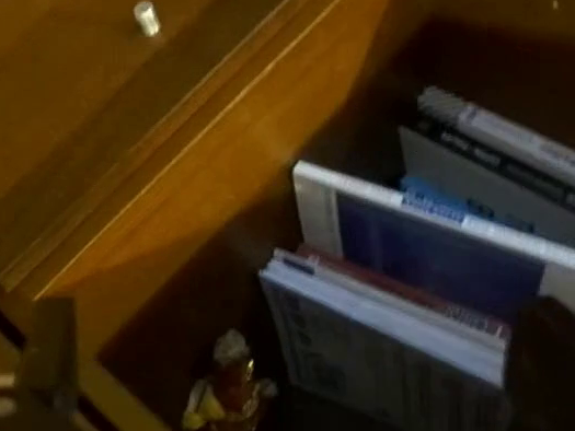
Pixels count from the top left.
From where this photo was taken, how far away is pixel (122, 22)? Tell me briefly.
The camera is separated from pixel (122, 22) by 475 mm.

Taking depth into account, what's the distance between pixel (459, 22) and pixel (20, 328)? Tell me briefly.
Going straight from pixel (459, 22) to pixel (20, 328) covers 356 mm.

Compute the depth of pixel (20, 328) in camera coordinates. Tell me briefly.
Pixel (20, 328) has a depth from the camera of 394 mm.

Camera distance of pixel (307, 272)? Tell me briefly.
The range from the camera to pixel (307, 272) is 595 mm.

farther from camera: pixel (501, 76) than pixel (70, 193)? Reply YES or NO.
YES.

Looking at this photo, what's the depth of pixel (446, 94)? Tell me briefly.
The estimated depth of pixel (446, 94) from the camera is 627 mm.

